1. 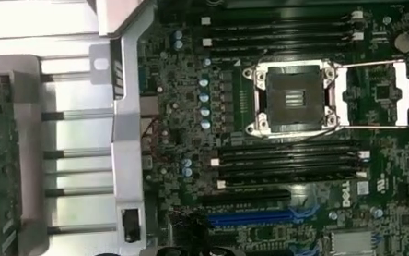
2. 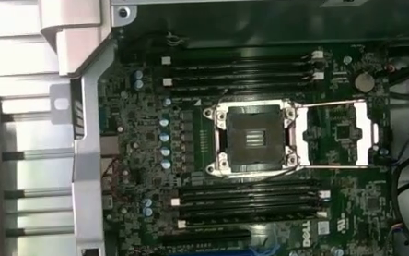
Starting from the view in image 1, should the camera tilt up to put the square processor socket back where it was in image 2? yes
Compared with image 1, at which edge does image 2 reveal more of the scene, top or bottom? top
